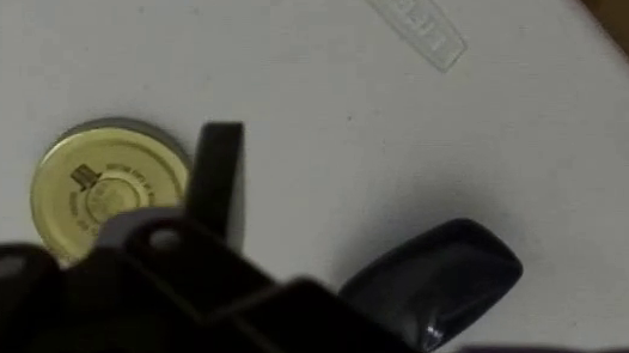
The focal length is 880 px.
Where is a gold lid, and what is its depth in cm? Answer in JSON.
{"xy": [113, 169], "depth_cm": 35.9}
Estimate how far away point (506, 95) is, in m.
0.379
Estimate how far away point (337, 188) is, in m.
0.382
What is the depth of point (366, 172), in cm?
38.2
